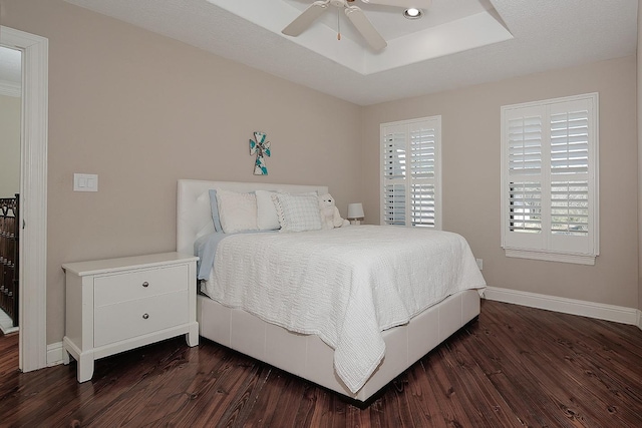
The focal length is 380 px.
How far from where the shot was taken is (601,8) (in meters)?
2.57

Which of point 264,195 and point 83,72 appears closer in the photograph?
point 83,72

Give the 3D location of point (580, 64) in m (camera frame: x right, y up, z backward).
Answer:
(2.41, 1.39, -3.56)

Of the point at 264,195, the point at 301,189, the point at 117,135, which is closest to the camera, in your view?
the point at 117,135

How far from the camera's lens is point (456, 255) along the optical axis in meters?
2.99

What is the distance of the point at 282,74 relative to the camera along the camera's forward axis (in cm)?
391

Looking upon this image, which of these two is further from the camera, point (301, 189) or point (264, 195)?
point (301, 189)

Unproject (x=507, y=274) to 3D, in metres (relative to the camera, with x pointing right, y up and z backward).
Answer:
(1.96, -0.63, -4.04)

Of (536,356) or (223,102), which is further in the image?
(223,102)

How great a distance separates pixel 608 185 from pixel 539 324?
140cm

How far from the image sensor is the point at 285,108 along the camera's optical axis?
4.08 meters

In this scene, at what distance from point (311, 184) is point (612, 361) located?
309cm

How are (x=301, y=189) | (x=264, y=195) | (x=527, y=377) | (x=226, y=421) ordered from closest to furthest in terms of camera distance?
(x=226, y=421) < (x=527, y=377) < (x=264, y=195) < (x=301, y=189)

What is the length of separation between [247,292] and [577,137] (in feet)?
10.8

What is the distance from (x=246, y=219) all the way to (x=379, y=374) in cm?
167

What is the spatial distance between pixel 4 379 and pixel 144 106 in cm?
197

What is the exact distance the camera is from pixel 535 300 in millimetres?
3850

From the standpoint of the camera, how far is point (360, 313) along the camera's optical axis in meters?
1.88

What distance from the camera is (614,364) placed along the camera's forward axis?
2500 mm

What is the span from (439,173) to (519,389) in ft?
8.91

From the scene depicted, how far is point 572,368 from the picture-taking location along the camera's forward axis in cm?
244

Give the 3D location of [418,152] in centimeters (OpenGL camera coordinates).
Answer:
(117, 73, -460)

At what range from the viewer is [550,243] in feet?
12.3
